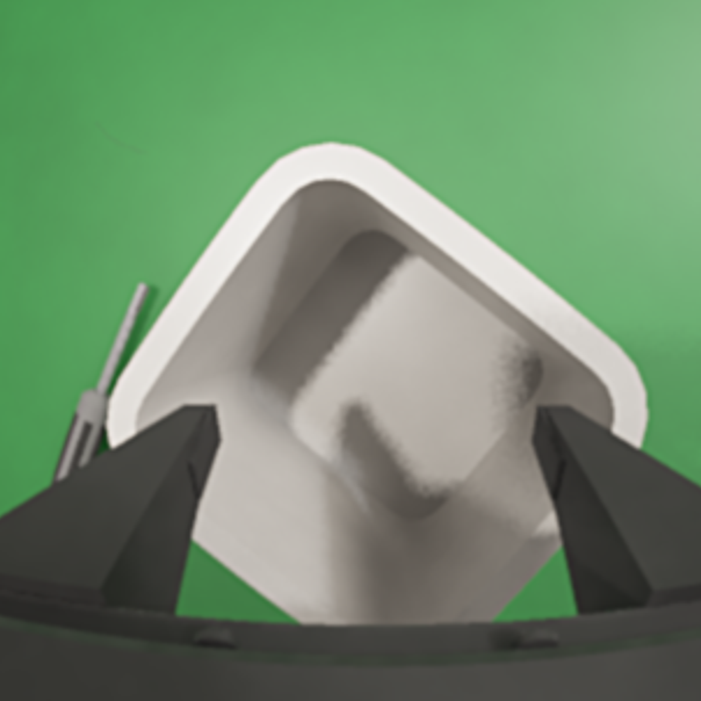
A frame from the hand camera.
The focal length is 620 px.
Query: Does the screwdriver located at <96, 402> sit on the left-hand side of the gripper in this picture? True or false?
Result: true
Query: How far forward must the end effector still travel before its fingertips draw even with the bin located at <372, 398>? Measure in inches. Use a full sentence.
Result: Measured along the approach axis, the fingertips are short of the bin located at <372, 398> by 2.9 inches.
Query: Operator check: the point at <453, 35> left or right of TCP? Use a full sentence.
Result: Horizontally, the point at <453, 35> is offset from the gripper to the right.
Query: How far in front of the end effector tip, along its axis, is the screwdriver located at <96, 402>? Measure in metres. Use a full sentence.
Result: Ignoring sideways offset, the screwdriver located at <96, 402> is ahead of the fingertips along the approach axis by 0.073 metres.
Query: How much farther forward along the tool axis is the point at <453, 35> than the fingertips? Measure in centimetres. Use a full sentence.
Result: In the pointing direction, the distance still to close between the jaws and the point at <453, 35> is 12.7 centimetres.
